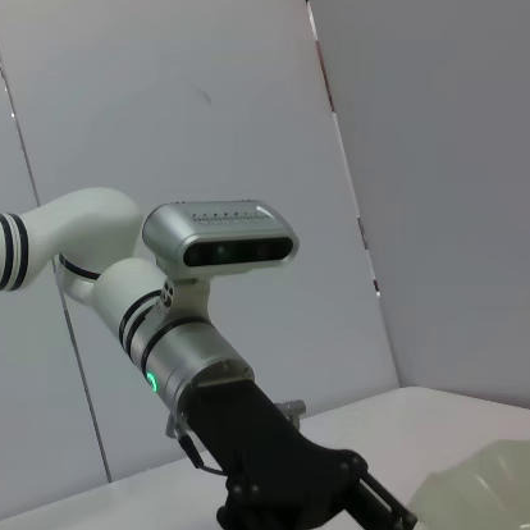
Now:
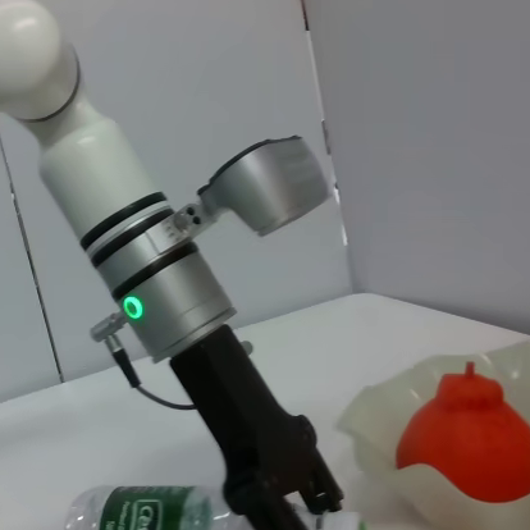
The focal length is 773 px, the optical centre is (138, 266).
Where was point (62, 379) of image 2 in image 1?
[110, 479]
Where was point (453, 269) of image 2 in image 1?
[503, 359]
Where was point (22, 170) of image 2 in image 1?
hidden
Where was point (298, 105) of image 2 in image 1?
[334, 204]
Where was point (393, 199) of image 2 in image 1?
[435, 291]
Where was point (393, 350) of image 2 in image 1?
[450, 442]
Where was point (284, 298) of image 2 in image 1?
[330, 394]
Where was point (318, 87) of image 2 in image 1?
[351, 186]
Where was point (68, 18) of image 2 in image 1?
[112, 129]
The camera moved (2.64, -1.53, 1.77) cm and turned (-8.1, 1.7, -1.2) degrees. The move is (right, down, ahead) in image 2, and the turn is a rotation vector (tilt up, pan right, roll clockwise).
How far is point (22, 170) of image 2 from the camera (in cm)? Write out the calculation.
Match in image 1: hidden, so can't triangulate
Depth ≈ 90.8 cm
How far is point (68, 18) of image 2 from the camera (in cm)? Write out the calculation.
Match in image 1: (112, 129)
Lens distortion: small
Without the rotation = (112, 129) rotated by (8.1, -1.7, 1.2) degrees = (92, 12)
Parallax in x = 92 − 68 = 24 px
Pixels from centre = 92 − 138 = -46 px
Depth = (focal length × move right − pixels from centre × move ahead) ÷ parallax = (773 × 2.64 − (-46) × 1.77) ÷ 24 = (2040.72 − (-81.42)) ÷ 24 = 2122.14 ÷ 24 = 88.4 cm
